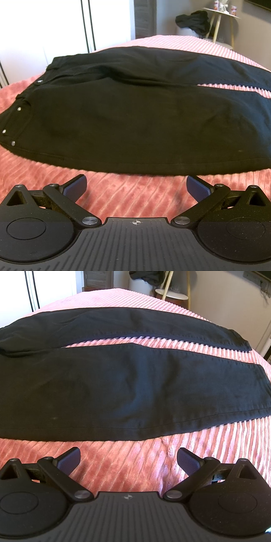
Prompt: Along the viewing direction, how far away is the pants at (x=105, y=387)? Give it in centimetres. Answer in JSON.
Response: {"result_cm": 25.8}

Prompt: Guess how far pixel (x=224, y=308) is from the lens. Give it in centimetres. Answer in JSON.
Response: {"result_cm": 126.6}

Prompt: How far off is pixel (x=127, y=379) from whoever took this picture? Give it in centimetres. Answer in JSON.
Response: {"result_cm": 27.1}

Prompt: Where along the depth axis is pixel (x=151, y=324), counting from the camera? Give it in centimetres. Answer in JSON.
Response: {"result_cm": 38.1}

